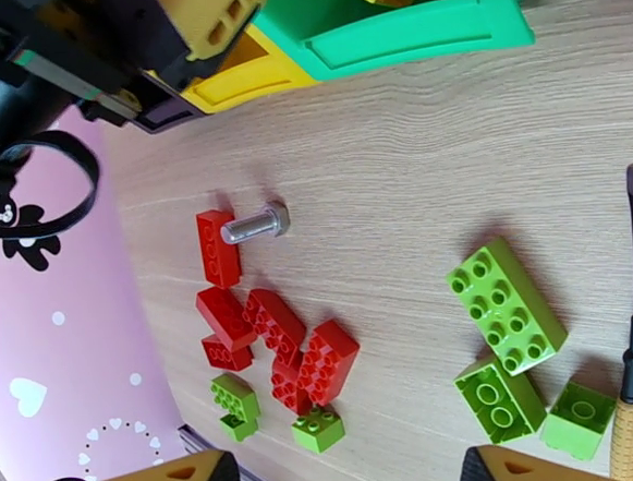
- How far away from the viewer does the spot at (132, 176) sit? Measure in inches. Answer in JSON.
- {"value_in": 22.4}
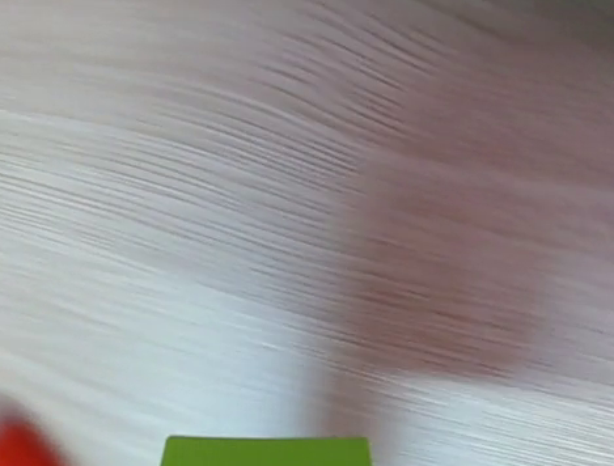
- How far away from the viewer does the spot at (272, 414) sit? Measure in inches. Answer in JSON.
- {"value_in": 4.9}
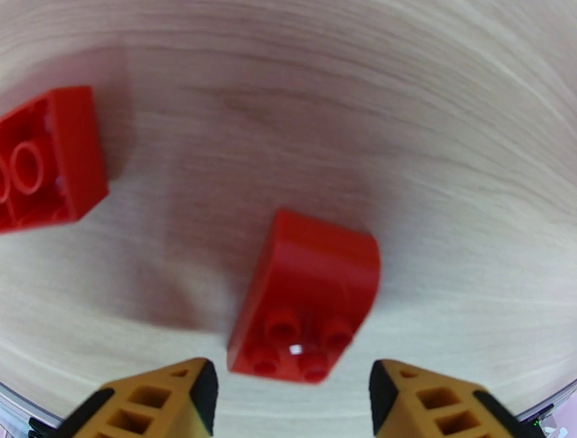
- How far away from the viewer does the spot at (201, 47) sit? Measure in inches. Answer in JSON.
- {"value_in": 2.5}
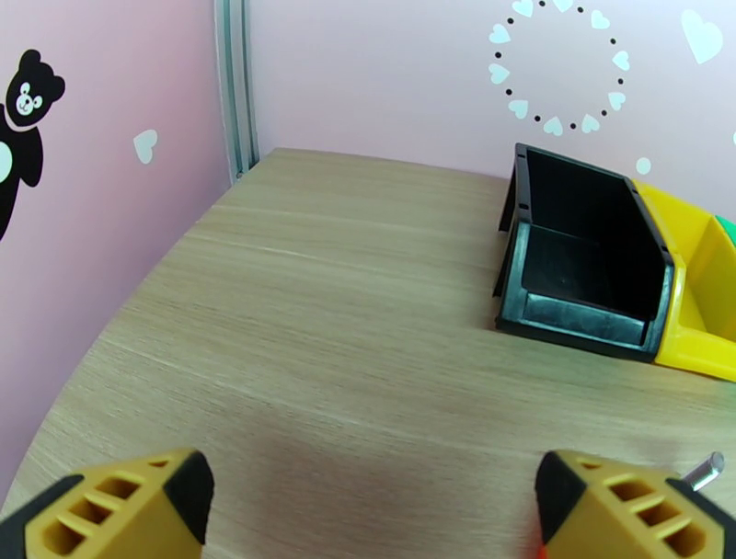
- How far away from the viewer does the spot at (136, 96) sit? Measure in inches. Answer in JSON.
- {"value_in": 10.8}
